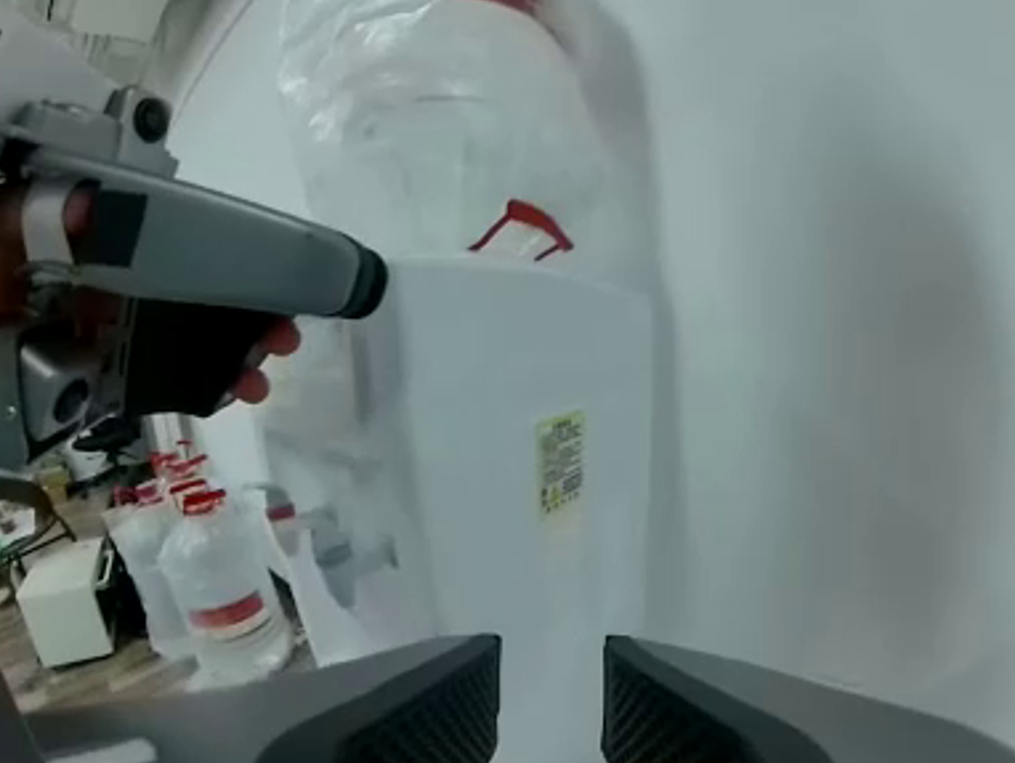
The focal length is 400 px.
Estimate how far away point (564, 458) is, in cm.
27.8
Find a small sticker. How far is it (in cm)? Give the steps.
Location: (559, 434)
Endpoints: (560, 416), (560, 509)
Size in the image = 509 - 416 = 93 px
Real size ≈ 6.6 cm
Distance = focal length * real size / size in the image = 400 * 6.6 / 93 = 28.4 cm
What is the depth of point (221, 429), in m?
1.19
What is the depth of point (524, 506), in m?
0.25
